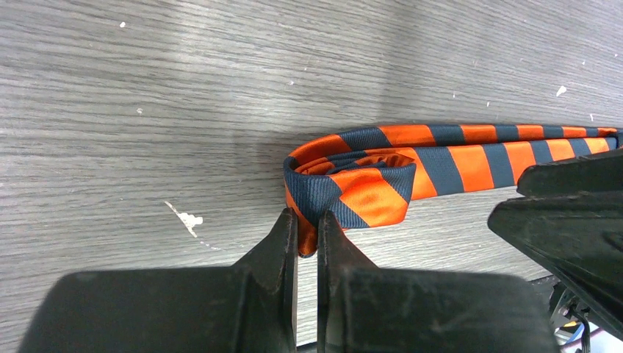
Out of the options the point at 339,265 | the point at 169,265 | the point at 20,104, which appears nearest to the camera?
the point at 339,265

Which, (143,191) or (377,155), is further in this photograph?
(377,155)

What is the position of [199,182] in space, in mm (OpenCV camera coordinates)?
(-50, 1, 143)

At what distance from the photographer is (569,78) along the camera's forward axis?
0.240 meters

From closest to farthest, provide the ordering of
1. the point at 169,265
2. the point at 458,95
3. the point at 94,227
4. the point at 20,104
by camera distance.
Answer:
the point at 20,104, the point at 94,227, the point at 169,265, the point at 458,95

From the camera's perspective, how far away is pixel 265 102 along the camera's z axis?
14.3 cm

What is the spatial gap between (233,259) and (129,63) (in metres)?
0.101

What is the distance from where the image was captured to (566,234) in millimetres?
109

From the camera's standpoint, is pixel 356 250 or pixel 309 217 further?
pixel 309 217

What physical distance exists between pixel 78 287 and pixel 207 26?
11.5 cm

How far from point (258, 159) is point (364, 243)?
94 millimetres

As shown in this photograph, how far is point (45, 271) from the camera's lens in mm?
127

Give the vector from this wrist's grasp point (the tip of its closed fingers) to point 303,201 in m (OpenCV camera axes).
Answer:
(-0.001, -0.009, -0.020)

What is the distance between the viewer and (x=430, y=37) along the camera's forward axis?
0.170 meters

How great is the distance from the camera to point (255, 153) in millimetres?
150

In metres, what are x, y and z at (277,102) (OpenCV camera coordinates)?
(-0.016, -0.035, 0.146)

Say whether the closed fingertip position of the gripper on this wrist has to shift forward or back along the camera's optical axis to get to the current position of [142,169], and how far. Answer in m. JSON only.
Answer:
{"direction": "back", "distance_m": 0.019}

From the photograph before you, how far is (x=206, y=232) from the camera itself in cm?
15.3

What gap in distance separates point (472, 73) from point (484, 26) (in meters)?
0.027

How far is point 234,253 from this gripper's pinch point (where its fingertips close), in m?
0.045

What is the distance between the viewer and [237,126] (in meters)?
0.141

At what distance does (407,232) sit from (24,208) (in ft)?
0.667

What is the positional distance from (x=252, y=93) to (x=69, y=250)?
10.0cm

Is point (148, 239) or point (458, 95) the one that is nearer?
point (148, 239)

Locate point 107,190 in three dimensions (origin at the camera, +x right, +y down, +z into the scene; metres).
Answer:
(-0.082, 0.005, 0.127)

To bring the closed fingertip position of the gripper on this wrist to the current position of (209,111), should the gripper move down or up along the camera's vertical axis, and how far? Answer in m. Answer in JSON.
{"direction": "up", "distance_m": 0.046}

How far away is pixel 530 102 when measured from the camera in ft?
0.753
